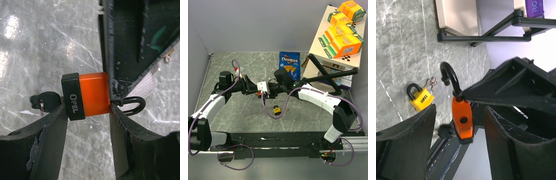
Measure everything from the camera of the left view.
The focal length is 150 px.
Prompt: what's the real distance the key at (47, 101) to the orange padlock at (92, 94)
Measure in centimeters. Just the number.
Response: 5

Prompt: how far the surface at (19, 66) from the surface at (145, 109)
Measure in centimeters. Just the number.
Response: 32

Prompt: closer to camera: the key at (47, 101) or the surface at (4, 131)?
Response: key at (47, 101)

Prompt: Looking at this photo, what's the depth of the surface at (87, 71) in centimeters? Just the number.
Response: 34

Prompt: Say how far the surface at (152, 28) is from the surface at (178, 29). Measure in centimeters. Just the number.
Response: 2

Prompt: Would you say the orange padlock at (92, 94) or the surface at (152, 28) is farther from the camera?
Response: orange padlock at (92, 94)

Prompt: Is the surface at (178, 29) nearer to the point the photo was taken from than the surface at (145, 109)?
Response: yes

